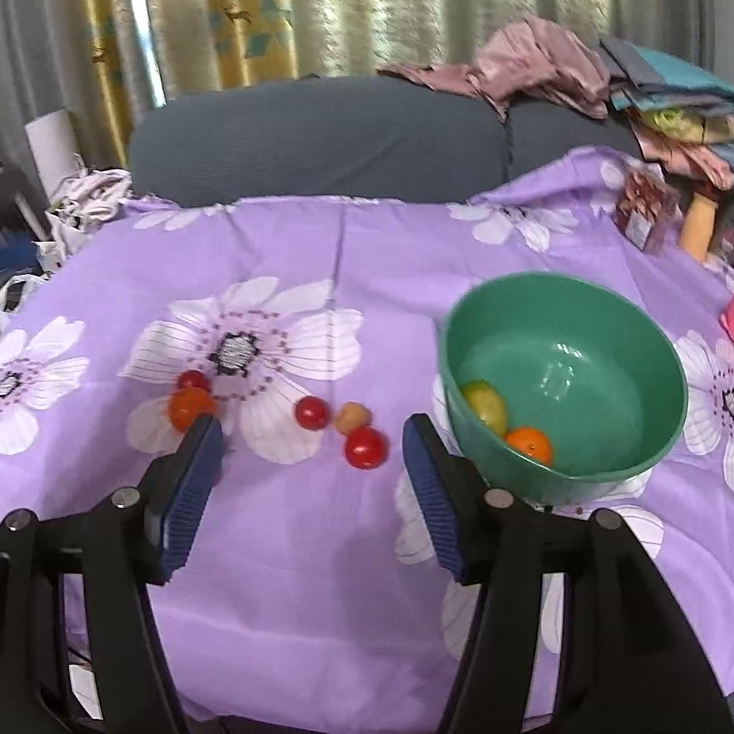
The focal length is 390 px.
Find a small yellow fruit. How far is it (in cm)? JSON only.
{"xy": [482, 399], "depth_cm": 24.8}
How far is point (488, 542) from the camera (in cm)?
6.5
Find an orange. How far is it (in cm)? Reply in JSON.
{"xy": [532, 442], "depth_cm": 22.5}
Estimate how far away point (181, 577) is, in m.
0.197
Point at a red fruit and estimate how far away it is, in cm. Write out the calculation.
Position in the image: (366, 448)
Endpoints: (344, 447), (387, 447)
Apparent size = 387 - 344 = 43 px
Physical size ~ 3.1 cm
Depth = focal length * physical size / apparent size = 390 * 3.1 / 43 = 28.1 cm
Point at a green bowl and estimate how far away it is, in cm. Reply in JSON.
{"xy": [581, 367], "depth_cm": 30.1}
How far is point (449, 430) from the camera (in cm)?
25.4
